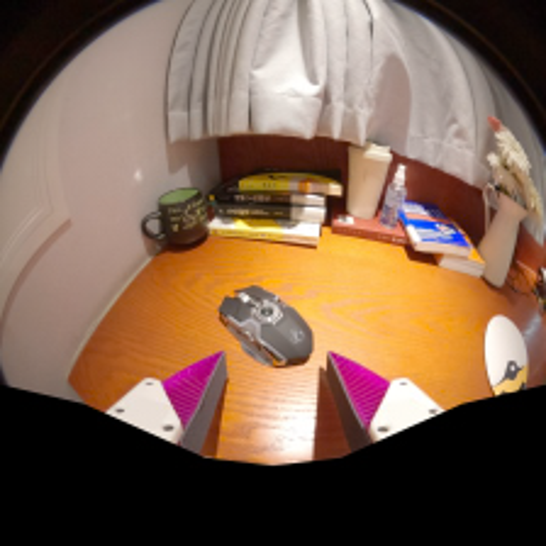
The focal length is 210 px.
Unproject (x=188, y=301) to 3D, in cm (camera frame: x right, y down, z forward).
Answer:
(-11.9, 4.0, 28.3)

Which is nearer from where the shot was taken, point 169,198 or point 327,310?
point 327,310

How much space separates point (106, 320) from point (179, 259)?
17.4 cm

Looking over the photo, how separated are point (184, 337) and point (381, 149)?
0.447 meters

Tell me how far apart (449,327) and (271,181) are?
1.347 ft

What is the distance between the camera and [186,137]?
34.2 cm

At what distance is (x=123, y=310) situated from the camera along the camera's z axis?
264 mm

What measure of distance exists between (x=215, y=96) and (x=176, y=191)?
7.87 inches

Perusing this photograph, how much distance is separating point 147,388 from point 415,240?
0.425 m

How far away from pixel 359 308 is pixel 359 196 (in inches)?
9.65

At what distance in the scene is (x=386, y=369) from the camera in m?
0.196

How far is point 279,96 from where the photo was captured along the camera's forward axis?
225 mm

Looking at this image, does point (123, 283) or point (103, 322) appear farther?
point (123, 283)

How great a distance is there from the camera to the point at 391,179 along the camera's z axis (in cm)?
44.5

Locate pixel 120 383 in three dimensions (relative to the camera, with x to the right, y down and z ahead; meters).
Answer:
(-0.183, 0.133, 0.175)

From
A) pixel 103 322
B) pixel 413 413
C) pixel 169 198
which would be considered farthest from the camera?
pixel 169 198

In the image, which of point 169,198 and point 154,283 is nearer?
point 154,283

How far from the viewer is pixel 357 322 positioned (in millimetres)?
250

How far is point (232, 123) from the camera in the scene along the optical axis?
0.264 metres

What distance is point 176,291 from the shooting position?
0.976ft

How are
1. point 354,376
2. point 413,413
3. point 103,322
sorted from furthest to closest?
point 103,322, point 354,376, point 413,413

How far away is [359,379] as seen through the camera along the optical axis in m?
0.110

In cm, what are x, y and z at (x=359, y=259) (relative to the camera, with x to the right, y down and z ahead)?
(14.9, -2.2, 35.0)
